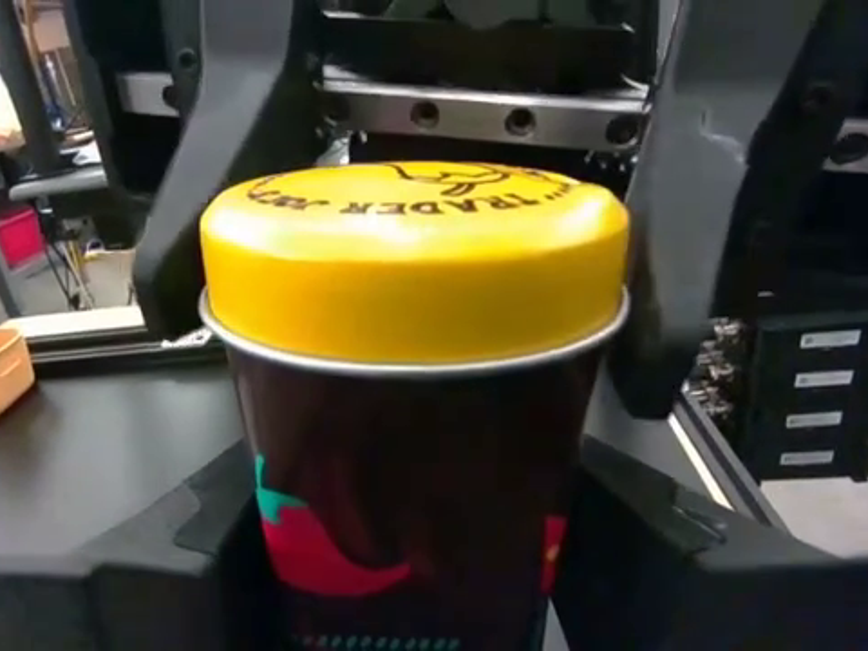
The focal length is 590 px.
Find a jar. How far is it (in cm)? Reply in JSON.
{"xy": [409, 391], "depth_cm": 5.6}
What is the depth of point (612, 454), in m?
0.084
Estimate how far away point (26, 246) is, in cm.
297.9
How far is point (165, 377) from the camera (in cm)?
58.1
